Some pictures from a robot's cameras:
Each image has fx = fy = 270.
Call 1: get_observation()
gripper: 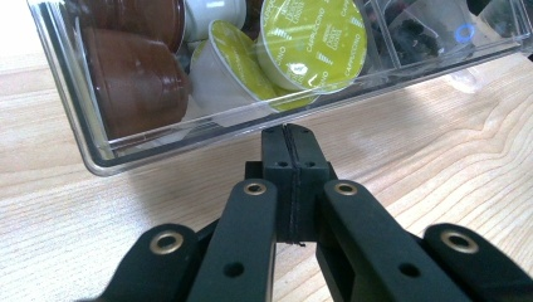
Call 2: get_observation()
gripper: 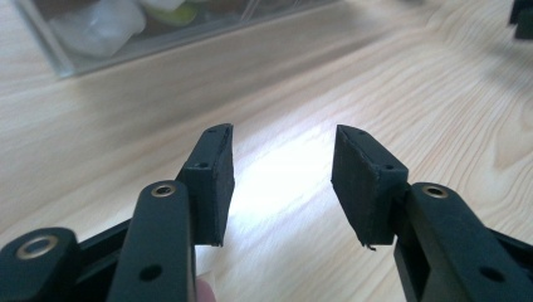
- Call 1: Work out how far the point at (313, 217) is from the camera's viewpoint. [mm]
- I'd estimate 89 millimeters.
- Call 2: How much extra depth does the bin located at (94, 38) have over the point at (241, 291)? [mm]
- That's about 32 millimeters.
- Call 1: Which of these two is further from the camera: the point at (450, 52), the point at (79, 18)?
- The point at (450, 52) is further away.
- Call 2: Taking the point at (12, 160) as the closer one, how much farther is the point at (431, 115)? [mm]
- Around 62 millimeters, I think.
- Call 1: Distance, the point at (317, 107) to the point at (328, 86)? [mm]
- They're about 13 millimeters apart.
